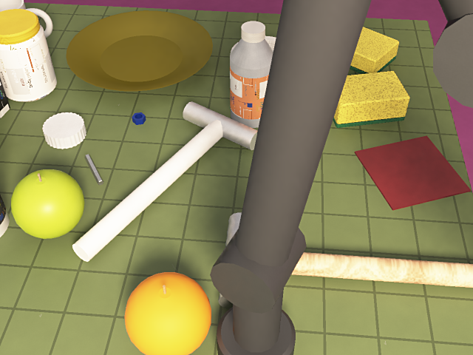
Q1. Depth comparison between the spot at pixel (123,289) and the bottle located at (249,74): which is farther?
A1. The more distant is the bottle located at (249,74).

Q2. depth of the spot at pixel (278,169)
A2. I'd estimate 14.5 inches.

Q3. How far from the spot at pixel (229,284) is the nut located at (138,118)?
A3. Looks like 16.6 inches.

